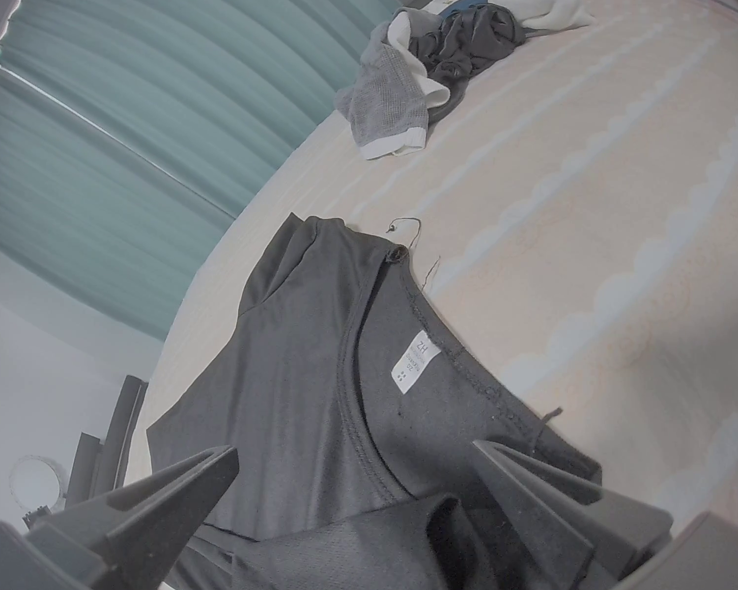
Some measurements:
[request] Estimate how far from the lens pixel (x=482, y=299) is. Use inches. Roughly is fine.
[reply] 5
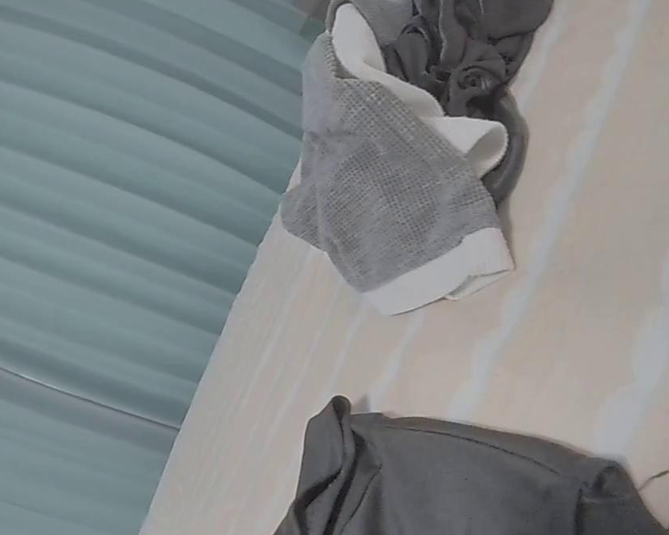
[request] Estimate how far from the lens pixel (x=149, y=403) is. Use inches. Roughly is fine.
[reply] 59
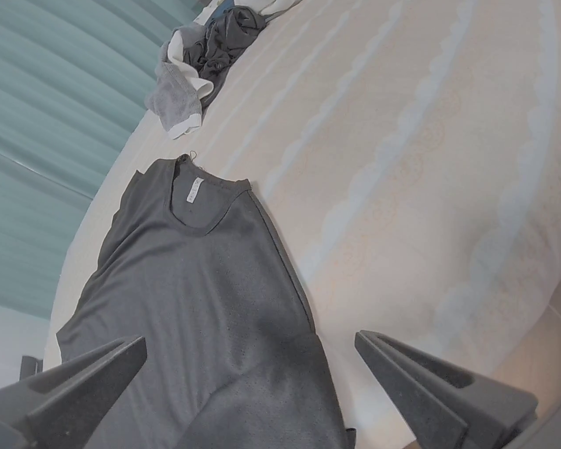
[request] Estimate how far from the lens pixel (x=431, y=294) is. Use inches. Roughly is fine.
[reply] 4
